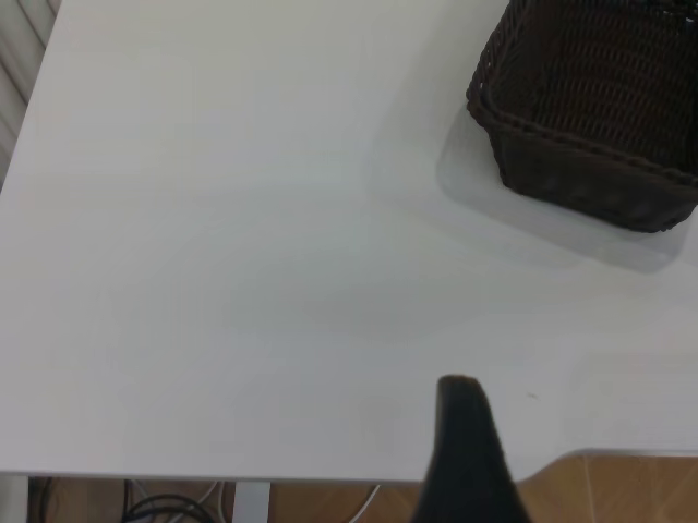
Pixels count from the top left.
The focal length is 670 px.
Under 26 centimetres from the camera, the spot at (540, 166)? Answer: nope
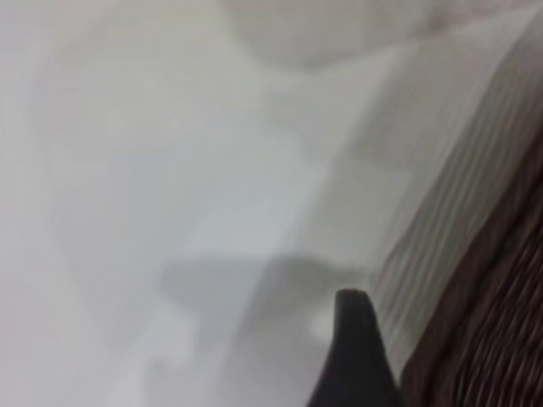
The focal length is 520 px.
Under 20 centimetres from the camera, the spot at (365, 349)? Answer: yep
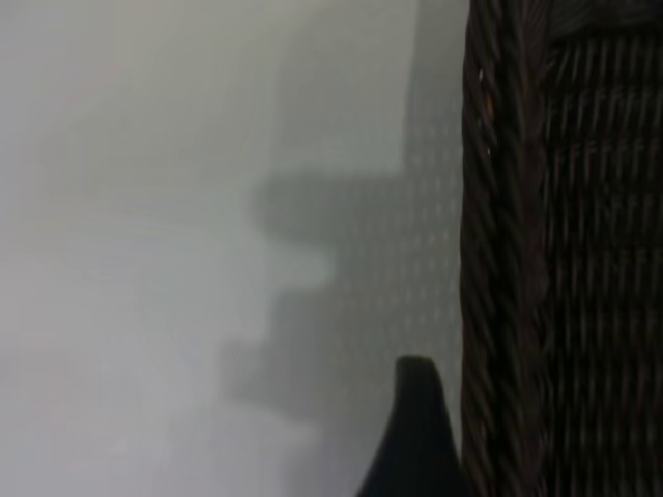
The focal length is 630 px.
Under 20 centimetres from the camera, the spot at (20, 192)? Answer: nope
